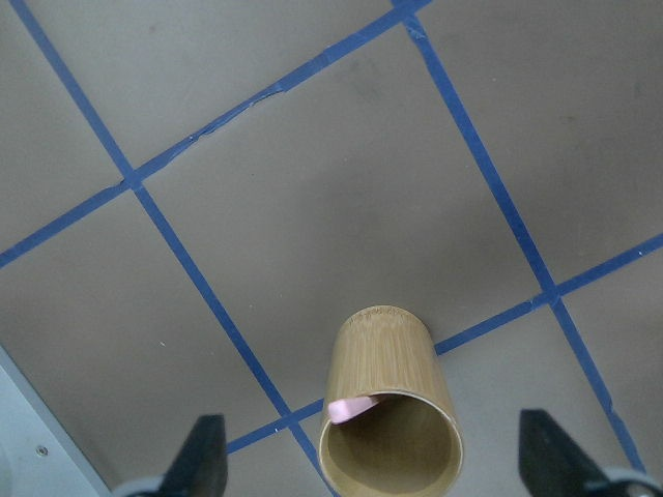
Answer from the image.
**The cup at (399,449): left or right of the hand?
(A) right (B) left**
(A) right

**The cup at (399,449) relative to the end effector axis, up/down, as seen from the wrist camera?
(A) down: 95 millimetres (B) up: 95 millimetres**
(A) down: 95 millimetres

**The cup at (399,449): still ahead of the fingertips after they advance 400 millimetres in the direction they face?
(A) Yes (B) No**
(B) No

